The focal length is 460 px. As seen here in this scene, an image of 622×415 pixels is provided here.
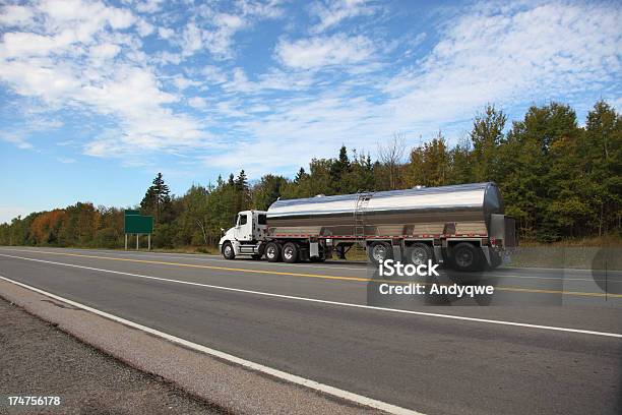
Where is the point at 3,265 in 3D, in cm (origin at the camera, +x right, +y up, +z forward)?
(-1587, -302, 2386)

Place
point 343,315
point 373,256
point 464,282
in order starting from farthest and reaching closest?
point 373,256 > point 464,282 > point 343,315

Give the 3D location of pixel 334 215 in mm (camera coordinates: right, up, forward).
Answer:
(1157, -369, 22391)

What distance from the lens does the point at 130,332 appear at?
7.39 m

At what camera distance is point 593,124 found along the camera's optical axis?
126 ft

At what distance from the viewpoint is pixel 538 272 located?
1706cm

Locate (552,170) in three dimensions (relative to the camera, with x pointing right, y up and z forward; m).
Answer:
(18.67, 2.87, 35.75)

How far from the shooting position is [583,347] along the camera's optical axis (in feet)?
19.5

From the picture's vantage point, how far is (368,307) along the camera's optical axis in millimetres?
9180

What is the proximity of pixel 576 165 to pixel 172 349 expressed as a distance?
124 ft

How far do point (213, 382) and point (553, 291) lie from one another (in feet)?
30.6

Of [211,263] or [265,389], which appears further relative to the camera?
[211,263]

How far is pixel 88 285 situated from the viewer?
14258mm

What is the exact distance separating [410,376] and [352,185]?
5261 cm

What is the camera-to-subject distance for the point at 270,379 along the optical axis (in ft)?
16.3

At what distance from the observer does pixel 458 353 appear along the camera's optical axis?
5.80m

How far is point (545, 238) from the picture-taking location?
35531mm

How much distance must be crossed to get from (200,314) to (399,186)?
45253 millimetres

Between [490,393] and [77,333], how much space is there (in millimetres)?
6183

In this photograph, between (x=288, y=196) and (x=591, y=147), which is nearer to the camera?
(x=591, y=147)

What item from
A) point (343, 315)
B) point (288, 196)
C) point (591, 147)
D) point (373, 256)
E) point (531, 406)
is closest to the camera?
point (531, 406)

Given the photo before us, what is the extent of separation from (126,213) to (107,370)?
53.8m

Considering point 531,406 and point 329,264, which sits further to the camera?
point 329,264
